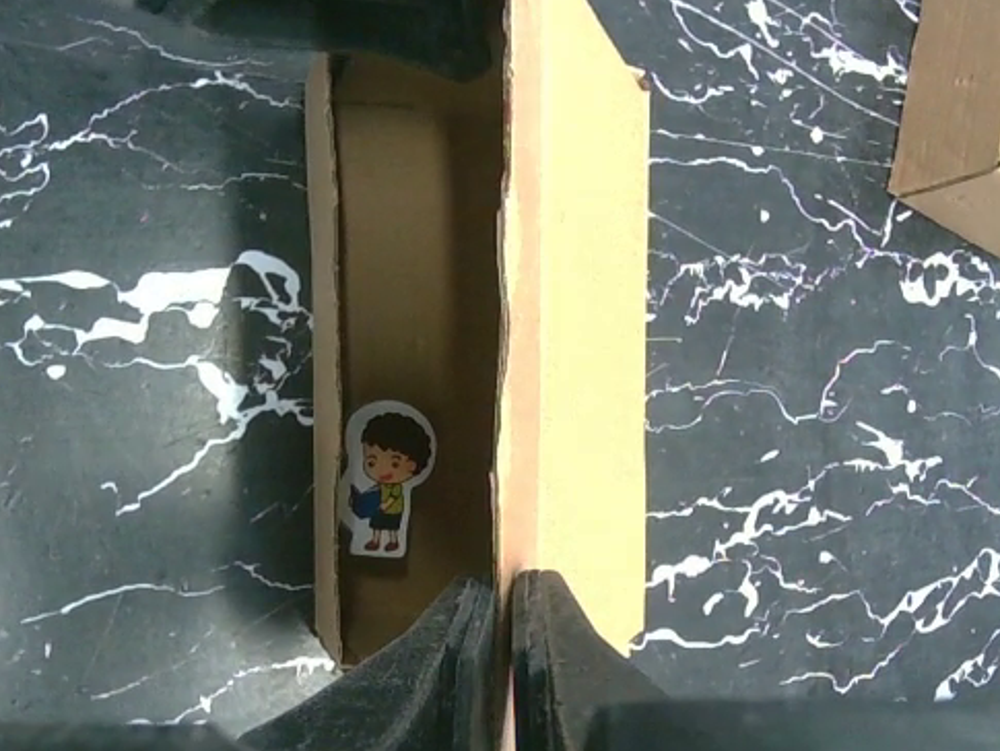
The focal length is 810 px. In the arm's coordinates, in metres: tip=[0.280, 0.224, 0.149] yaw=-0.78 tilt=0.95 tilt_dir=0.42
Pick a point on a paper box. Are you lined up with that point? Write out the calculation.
Paper box: at (477, 209)
Spot straight below the gripper: (501, 585)
Offset right in the image ≈ 0.039 m (measured in the arm's xy plane; from this camera angle, the point appears left of the landing spot)
Offset up in the image ≈ 0.103 m
Image right, in the arm's axes = (cos(yaw), sin(yaw)) = (cos(-0.78), sin(-0.78)) = (0.711, -0.703)
Image up, in the arm's axes = (-sin(yaw), cos(yaw)) = (0.703, 0.711)
Move = offset right × image right + offset up × image up = 0.039 × (0.711, -0.703) + 0.103 × (0.703, 0.711) = (0.100, 0.046) m
Goal = tip + move = (0.280, 0.224) + (0.100, 0.046) = (0.380, 0.270) m
Length of the move = √(0.100² + 0.046²) = 0.110 m
Lined up (within 0.02 m)? 0.110 ≥ 0.02, so no
